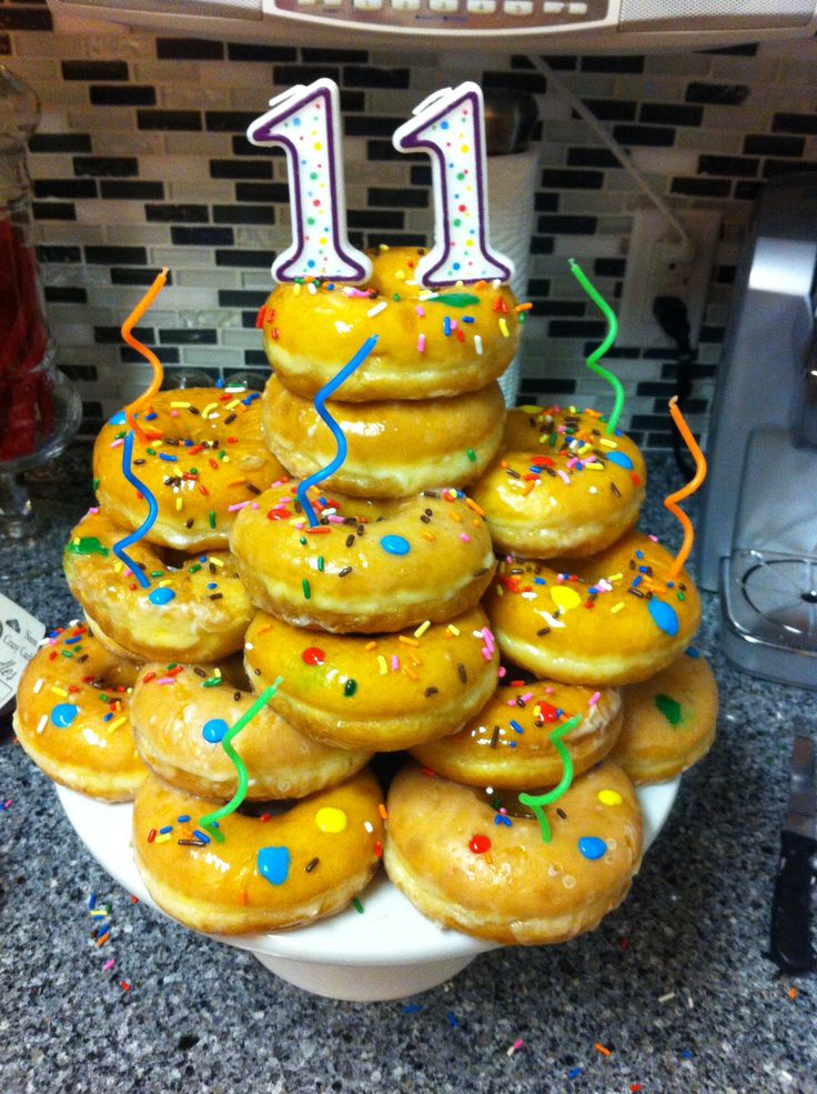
### Determine the length of the donut with sprinkles located at [363, 560]. (in millimetres)
95 mm

### I'd like the distance from the camera to the paper towel roll. (in millimetres)
750 mm

### How long do you think the number 1 candle located at [455, 187] is in millimetres?
74 mm

### Tell me the width of the donut tower in the real world. (in millimetres)
239 mm

### how far the donut with sprinkles located at [363, 560] from the paper towel roll located at [512, 229]
(in millimetres)
310 mm

